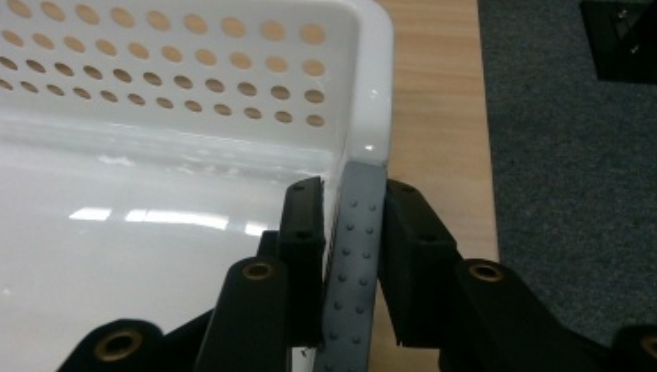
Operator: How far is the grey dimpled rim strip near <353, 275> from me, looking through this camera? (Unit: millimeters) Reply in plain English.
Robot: The camera is separated from the grey dimpled rim strip near <353, 275> by 81 millimeters.
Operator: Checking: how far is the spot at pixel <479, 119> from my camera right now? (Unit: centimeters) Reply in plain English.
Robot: The range from the camera to the spot at pixel <479, 119> is 20.7 centimeters.
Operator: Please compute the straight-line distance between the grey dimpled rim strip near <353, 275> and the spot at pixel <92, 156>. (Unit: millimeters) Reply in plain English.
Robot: A string stretched from the grey dimpled rim strip near <353, 275> to the spot at pixel <92, 156> would measure 184 millimeters.
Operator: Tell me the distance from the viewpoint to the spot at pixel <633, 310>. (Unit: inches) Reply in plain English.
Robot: From the viewpoint of this photo, the spot at pixel <633, 310> is 29.9 inches away.
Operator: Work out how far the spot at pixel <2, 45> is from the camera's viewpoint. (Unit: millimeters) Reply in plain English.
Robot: The spot at pixel <2, 45> is at a depth of 181 millimeters.
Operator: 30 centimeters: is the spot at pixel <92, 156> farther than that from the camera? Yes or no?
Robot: no
